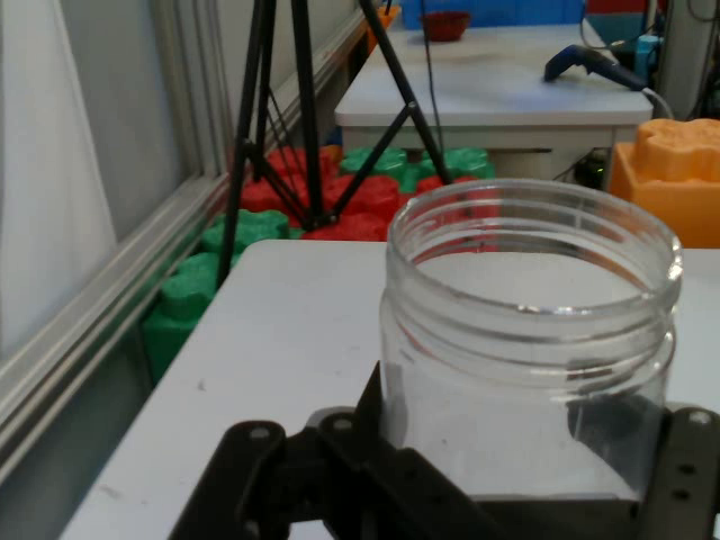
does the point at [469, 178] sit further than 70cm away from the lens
Yes.
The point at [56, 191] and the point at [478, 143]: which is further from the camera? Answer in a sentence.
I'd go with the point at [478, 143].
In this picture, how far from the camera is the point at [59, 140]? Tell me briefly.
79.3cm, roughly.
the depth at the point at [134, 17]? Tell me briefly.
Depth: 93.4cm.
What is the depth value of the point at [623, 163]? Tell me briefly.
Roughly 87.3cm from the viewpoint.
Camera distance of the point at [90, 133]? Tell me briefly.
Maybe 85.3cm.
